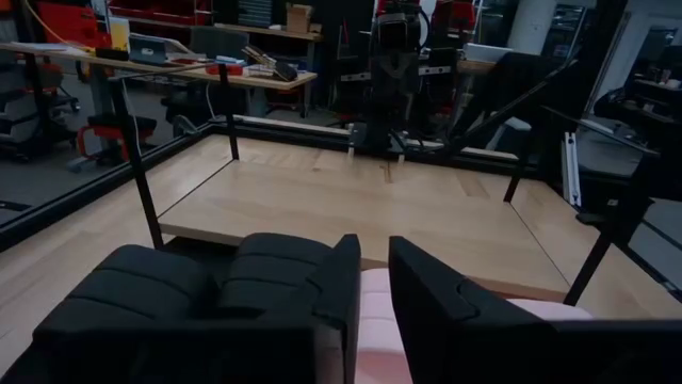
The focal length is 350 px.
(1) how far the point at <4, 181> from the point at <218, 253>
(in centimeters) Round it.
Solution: 280
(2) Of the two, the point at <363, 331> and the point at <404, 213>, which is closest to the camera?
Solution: point at <363, 331>
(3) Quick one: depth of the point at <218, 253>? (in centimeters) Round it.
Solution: 35
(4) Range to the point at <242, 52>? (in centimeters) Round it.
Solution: 244
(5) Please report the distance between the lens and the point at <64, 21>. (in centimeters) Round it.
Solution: 200
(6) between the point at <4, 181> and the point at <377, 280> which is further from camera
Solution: point at <4, 181>
